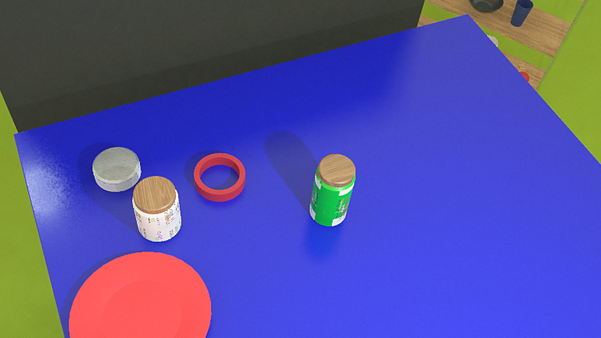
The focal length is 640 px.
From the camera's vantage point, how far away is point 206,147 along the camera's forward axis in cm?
126.0

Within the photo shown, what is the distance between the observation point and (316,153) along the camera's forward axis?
127.4 cm

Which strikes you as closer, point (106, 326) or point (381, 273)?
point (106, 326)

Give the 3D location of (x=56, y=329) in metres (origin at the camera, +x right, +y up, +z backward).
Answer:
(-0.751, -0.497, -1.962)

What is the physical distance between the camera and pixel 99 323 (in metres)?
1.027

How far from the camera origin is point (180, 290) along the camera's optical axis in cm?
106.9

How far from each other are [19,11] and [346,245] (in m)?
0.782

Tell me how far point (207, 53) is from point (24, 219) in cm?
106.0

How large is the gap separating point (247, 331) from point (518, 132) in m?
0.718

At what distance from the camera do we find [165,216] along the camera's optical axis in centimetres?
106.5

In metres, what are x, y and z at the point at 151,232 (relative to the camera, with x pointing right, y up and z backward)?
(-0.256, -0.109, -1.095)

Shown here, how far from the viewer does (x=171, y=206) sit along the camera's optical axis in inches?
42.07

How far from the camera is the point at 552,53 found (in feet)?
8.147

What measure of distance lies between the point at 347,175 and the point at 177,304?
1.170ft

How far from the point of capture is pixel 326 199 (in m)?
1.102

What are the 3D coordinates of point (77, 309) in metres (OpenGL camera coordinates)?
(-0.360, -0.226, -1.026)

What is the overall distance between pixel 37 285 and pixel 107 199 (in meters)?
1.048

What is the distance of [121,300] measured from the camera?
41.48 inches

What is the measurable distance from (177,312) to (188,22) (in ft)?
2.289
